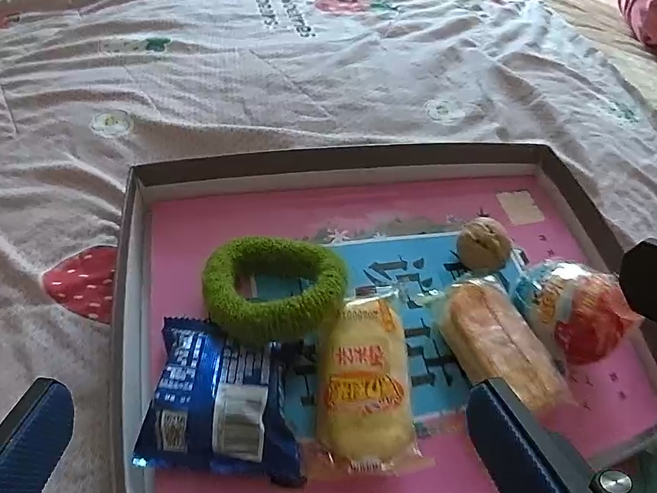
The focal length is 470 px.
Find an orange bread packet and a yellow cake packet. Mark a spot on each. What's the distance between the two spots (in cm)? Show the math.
Orange bread packet: at (504, 354), depth ≈ 20.2 cm
Yellow cake packet: at (362, 384), depth ≈ 19.5 cm
Difference across the image ≈ 7.2 cm
Depth difference = 20.2 - 19.5 = 0.7 cm
Total distance = √(difference across the image² + depth difference²) = √(7.2² + 0.7²) = 7.2 cm
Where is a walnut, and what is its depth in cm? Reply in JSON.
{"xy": [485, 244], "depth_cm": 25.5}
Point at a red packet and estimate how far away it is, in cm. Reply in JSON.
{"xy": [580, 311], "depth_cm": 19.7}
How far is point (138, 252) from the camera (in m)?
0.262
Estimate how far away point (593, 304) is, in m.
0.195
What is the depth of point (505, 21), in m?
0.535
